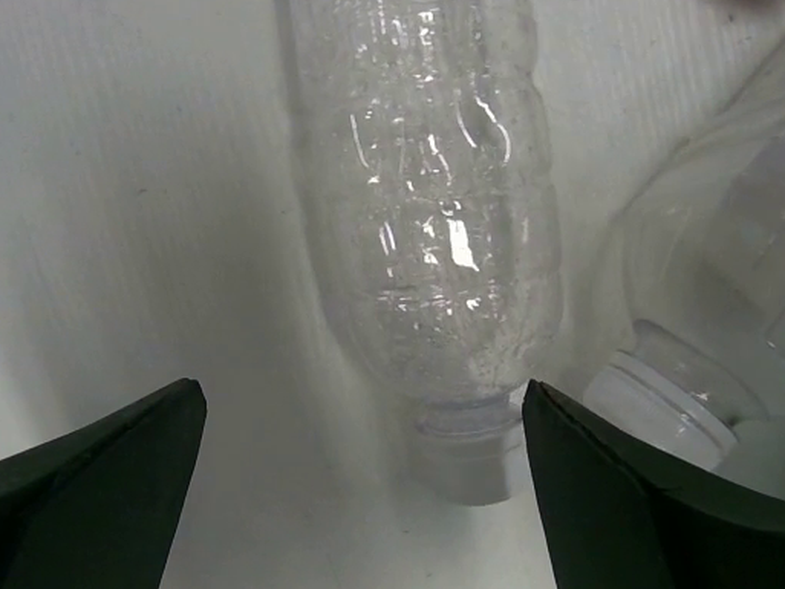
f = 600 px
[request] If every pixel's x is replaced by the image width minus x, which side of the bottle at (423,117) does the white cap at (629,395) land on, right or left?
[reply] left
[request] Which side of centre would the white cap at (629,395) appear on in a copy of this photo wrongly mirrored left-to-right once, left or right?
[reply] left
